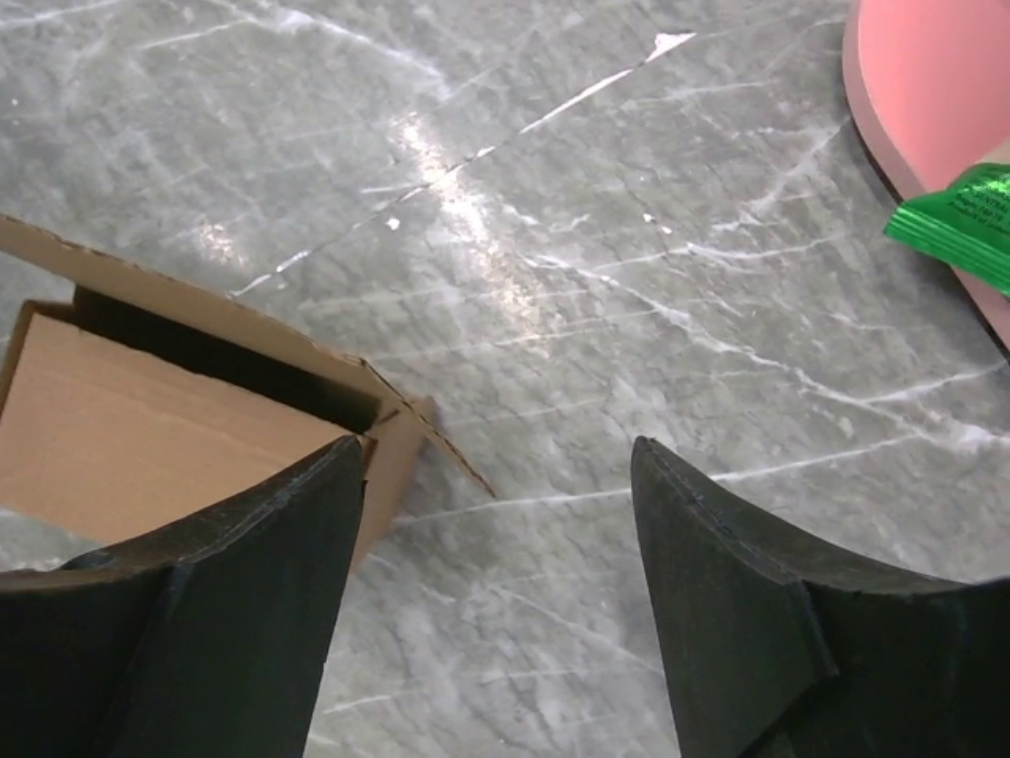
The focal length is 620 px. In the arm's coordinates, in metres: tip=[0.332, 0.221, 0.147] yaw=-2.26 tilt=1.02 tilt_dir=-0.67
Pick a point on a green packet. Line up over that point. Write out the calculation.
Green packet: pixel (958, 225)
Where the gripper would land: (518, 458)
Error right in the picture ≈ 0.173 m
Error up in the picture ≈ 0.089 m
Picture right, in the arm's axes = (cos(yaw), sin(yaw)) = (cos(-2.26), sin(-2.26)) = (-0.636, -0.772)
Picture up, in the arm's axes = (-sin(yaw), cos(yaw)) = (0.772, -0.636)
Move = error right · picture right + error up · picture up = 0.173 · (-0.636, -0.772) + 0.089 · (0.772, -0.636) = (-0.041, -0.190) m
Target = tip + move = (0.332, 0.221) + (-0.041, -0.190) = (0.291, 0.031) m
Length of the move = √((-0.041)² + (-0.190)²) = 0.194 m
Lined up to begin with (within 0.02 m)? 0.194 ≥ 0.02, so no
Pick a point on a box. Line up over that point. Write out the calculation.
Box: pixel (155, 395)
Where the gripper would land: (518, 458)
Error right in the picture ≈ -0.102 m
Error up in the picture ≈ 0.016 m
Picture right, in the arm's axes = (cos(yaw), sin(yaw)) = (cos(-2.26), sin(-2.26)) = (-0.636, -0.772)
Picture up, in the arm's axes = (-sin(yaw), cos(yaw)) = (0.772, -0.636)
Move = error right · picture right + error up · picture up = -0.102 · (-0.636, -0.772) + 0.016 · (0.772, -0.636) = (0.077, 0.069) m
Target = tip + move = (0.332, 0.221) + (0.077, 0.069) = (0.409, 0.290) m
Length of the move = √(0.077² + 0.069²) = 0.103 m
Lined up to begin with (within 0.02 m)? 0.103 ≥ 0.02, so no
